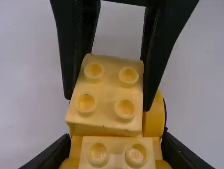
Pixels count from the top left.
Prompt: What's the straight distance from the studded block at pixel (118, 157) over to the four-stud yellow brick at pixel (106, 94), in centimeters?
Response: Roughly 2.6 centimeters

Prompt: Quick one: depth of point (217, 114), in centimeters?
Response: Roughly 11.6 centimeters

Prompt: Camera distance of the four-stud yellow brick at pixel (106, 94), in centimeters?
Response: Roughly 6.7 centimeters

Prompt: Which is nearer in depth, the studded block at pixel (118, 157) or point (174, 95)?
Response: The studded block at pixel (118, 157)

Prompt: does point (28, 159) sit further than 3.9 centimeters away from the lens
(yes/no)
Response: Yes

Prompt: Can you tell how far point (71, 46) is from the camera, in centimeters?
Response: Roughly 6.4 centimeters

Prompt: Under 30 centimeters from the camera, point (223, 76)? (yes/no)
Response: Yes

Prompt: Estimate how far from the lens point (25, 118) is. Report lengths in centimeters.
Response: Roughly 11.2 centimeters

